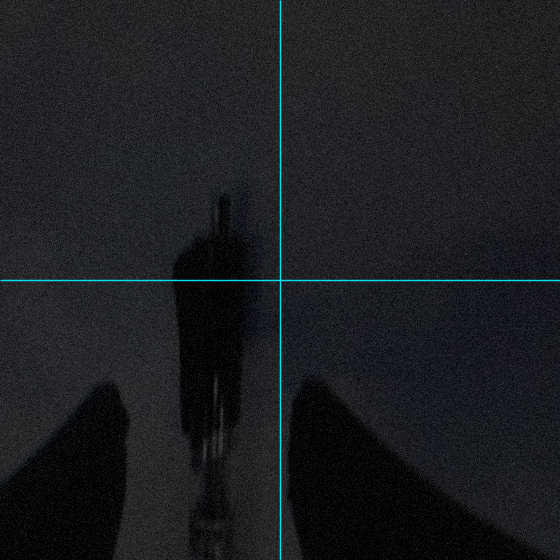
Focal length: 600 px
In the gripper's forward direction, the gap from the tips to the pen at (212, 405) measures 1.0cm.
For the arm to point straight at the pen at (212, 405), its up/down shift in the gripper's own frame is 0.9cm down.
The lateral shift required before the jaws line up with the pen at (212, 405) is 0.2cm right.
